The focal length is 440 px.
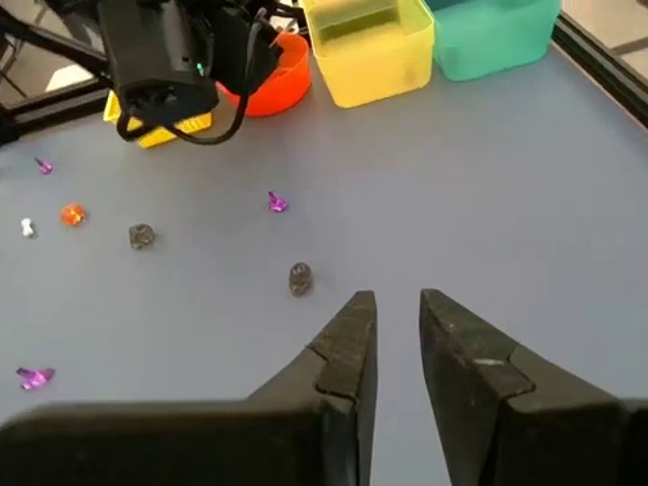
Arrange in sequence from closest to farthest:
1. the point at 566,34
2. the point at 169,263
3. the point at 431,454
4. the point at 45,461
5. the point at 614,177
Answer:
1. the point at 45,461
2. the point at 431,454
3. the point at 614,177
4. the point at 169,263
5. the point at 566,34

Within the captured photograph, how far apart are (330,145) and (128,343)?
0.863ft

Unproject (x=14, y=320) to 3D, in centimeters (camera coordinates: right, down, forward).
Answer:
(-28.4, 7.1, 42.1)

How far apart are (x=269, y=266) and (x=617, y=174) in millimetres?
295

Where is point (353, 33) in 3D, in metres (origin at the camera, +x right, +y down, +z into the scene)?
(0.039, -0.276, 0.576)

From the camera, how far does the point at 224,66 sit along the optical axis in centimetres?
34.7

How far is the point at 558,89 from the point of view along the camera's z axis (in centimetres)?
42.2

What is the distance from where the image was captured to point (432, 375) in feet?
0.300

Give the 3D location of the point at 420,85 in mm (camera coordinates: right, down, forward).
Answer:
(104, -169, 469)

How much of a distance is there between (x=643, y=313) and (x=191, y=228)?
0.377m

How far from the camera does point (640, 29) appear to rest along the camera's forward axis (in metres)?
1.746

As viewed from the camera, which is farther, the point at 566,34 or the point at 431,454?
the point at 566,34

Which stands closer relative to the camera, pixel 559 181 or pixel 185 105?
pixel 185 105

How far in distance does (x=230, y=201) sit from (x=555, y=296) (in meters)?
0.304

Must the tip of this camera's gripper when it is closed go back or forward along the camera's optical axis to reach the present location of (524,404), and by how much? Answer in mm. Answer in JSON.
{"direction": "back", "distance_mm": 53}

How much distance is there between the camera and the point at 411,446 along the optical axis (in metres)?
0.260

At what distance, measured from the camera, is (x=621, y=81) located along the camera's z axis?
0.383 metres

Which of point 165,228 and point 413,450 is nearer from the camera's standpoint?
point 413,450

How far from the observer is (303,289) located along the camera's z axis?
0.348 meters

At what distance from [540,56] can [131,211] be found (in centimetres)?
46.3

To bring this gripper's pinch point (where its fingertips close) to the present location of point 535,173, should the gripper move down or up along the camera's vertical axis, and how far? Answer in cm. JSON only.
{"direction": "up", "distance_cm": 7.7}

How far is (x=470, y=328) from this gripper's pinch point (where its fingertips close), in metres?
0.029

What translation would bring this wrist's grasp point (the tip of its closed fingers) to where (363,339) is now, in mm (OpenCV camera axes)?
(-10, -1, -30)

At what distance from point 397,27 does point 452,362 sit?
22.43 inches

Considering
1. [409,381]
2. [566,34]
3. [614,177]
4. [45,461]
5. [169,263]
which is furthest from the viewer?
[566,34]

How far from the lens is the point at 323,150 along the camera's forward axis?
0.456 meters

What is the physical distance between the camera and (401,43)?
1.407 ft
